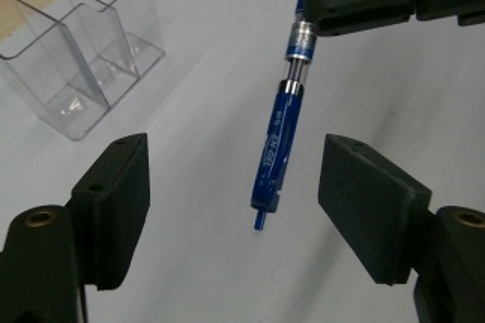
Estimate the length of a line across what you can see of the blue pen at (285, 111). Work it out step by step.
Actual size ≈ 1.1 cm
Opposite edges: (273, 109), (298, 115)
Size in the image = √((298 - 273)² + (115 - 109)²) = 26 px
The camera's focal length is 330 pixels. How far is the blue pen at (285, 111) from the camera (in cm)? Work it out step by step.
Distance from the camera = focal length · actual size / size in the image = 330 · 1.1 / 26 = 14.0 cm
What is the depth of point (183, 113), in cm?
29.5
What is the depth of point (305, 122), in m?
0.285
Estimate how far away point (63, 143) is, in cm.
28.6
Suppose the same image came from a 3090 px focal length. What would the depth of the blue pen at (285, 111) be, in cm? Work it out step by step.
Distance from the camera = focal length · actual size / size in the image = 3090 · 1.1 / 26 = 130.7 cm
